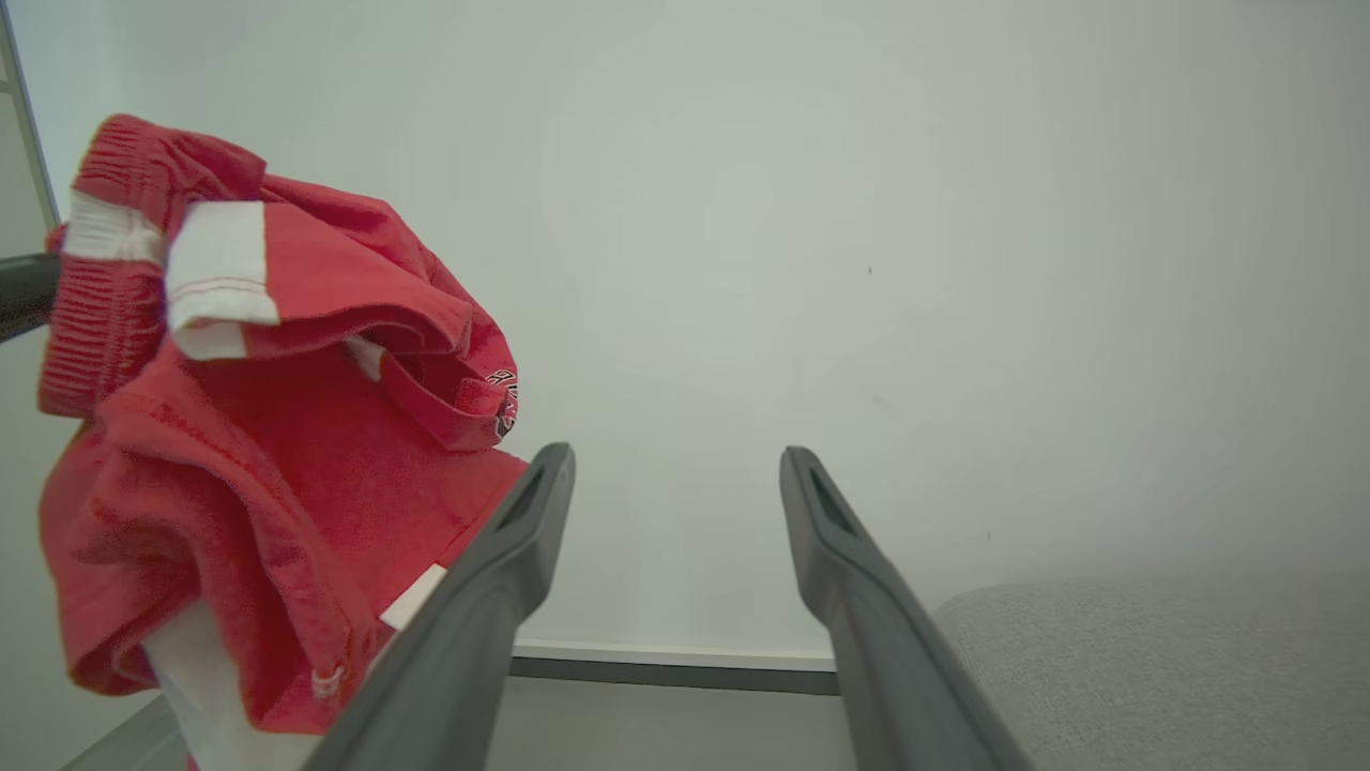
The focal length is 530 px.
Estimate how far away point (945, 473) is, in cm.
66.7
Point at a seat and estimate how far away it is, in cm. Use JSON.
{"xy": [1155, 664], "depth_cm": 32.0}
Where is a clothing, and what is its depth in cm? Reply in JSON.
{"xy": [246, 427], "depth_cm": 15.1}
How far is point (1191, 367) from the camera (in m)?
0.58
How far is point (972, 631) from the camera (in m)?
0.41
